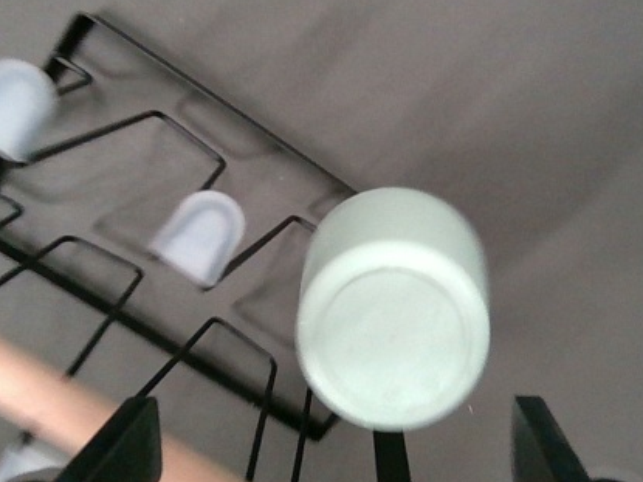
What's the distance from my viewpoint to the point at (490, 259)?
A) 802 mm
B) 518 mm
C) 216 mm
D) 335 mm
D
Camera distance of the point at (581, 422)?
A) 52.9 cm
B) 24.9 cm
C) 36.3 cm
C
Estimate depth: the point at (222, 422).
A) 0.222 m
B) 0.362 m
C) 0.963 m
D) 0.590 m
B
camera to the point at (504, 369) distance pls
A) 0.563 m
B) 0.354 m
B
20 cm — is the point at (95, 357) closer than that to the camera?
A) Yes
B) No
B
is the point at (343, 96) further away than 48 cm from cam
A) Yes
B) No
B
